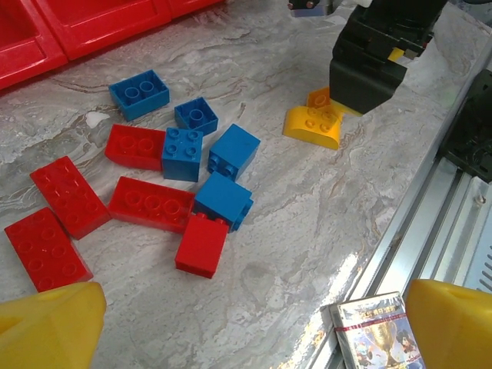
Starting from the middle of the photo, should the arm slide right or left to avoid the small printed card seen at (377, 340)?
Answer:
left
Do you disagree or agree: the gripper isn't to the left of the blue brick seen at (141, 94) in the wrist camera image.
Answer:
agree
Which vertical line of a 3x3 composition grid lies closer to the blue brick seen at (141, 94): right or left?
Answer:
left
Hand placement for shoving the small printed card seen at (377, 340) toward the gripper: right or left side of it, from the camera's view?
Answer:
right
